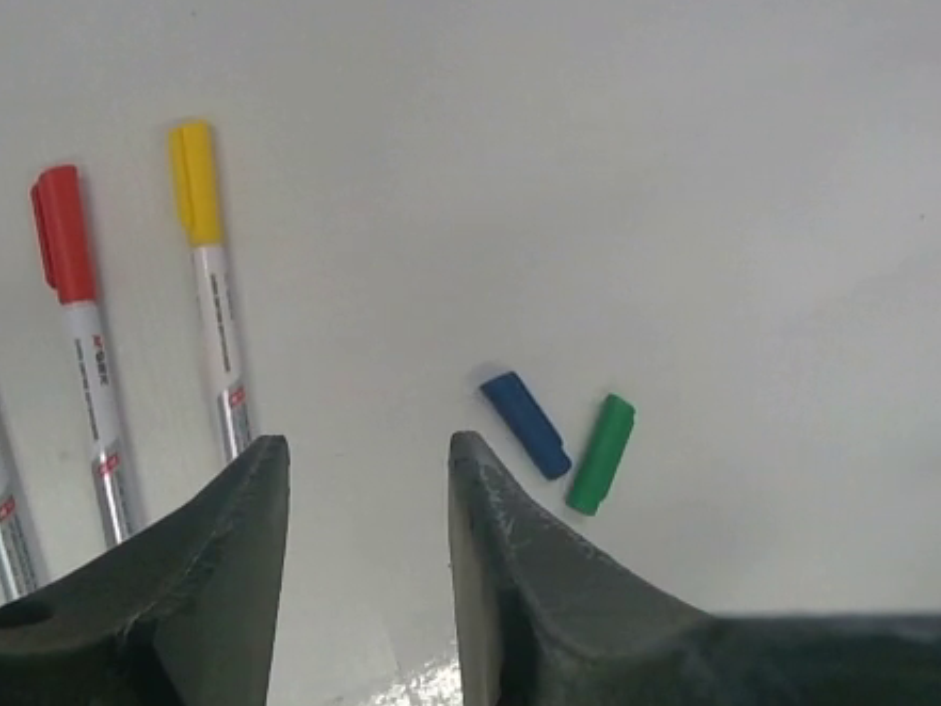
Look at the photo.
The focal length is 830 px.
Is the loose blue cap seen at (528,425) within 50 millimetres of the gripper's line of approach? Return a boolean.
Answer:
false
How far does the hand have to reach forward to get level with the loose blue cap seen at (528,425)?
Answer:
about 3.1 inches
